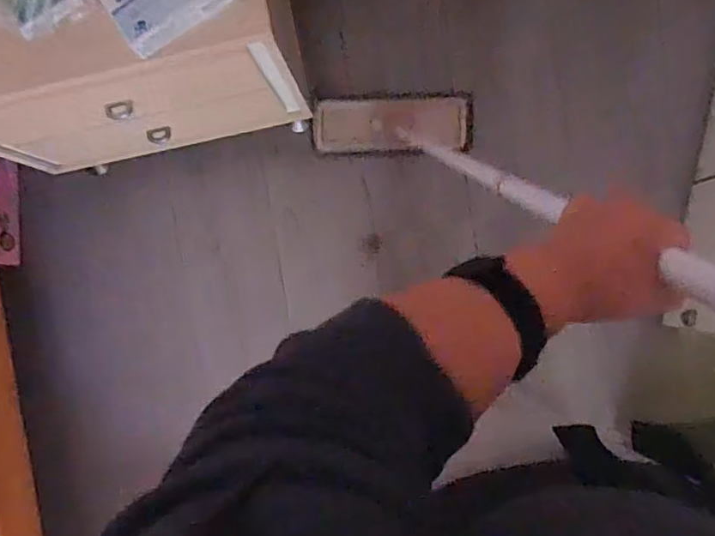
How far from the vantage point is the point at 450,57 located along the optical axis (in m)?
1.20

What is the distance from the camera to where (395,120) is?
3.643 feet

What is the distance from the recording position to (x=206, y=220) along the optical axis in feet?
3.77

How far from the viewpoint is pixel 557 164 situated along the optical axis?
118.7 cm

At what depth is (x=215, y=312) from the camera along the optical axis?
1.15m

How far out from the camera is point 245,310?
3.795ft

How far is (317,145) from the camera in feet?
3.74

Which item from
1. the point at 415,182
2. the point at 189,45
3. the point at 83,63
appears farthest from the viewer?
the point at 415,182

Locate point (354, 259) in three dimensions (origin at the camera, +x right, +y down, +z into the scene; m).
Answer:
(-0.007, -0.016, 1.177)

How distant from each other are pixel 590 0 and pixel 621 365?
710 mm

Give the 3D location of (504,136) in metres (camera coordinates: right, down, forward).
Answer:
(0.315, -0.279, 1.214)

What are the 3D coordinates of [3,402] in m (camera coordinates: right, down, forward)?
(-0.576, 0.220, 0.897)

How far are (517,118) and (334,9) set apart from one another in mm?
435

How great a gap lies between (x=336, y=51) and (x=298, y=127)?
0.18 m

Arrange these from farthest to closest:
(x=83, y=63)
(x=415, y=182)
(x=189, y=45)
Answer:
(x=415, y=182), (x=189, y=45), (x=83, y=63)

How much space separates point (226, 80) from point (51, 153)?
1.109 feet

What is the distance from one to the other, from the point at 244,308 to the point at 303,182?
28.8 cm

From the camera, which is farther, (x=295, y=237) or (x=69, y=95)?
(x=295, y=237)

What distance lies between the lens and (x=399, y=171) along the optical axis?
3.726 feet

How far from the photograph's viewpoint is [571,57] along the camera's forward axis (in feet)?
3.79

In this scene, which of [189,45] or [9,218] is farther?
[9,218]

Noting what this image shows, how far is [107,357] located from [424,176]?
752mm
